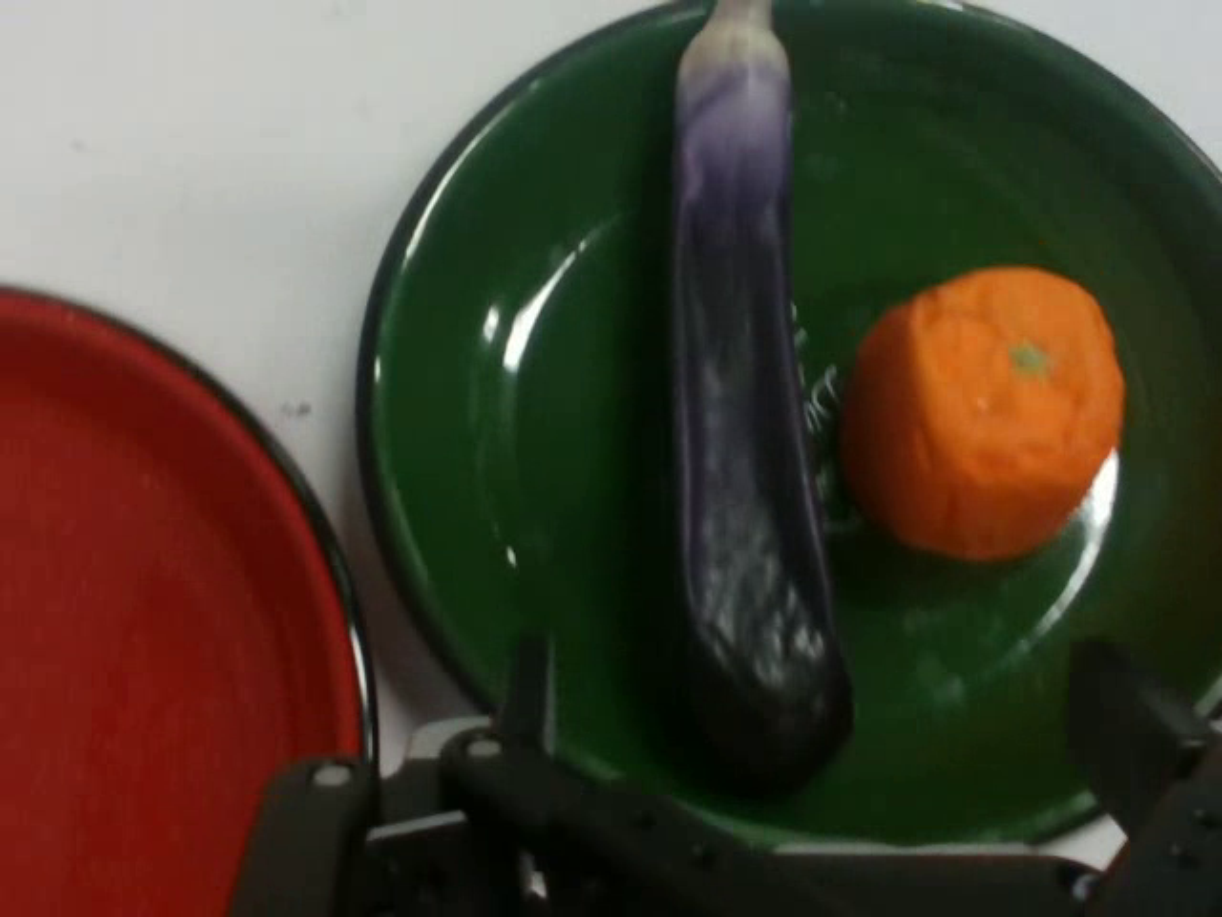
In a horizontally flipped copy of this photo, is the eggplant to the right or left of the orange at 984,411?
right
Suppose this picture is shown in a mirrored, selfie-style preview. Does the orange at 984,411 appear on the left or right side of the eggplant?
left
